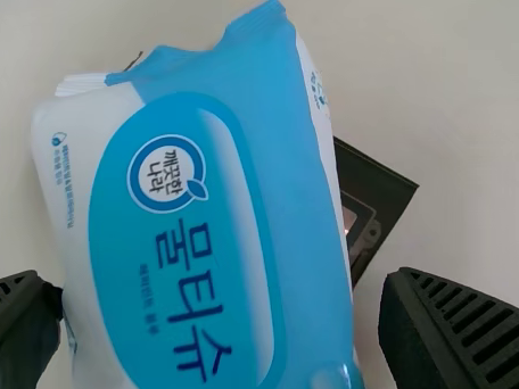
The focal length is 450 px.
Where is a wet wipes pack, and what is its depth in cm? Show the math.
Location: (187, 164)
Endpoints: (65, 313), (347, 253)
Size in the image = √((347 − 65)² + (313 − 253)²) = 288 px
Actual size ≈ 7.3 cm
Depth = focal length × actual size ÷ size in the image = 450 × 7.3 ÷ 288 = 11.4 cm
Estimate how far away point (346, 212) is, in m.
0.149
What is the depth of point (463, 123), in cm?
14.5
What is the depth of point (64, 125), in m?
0.117
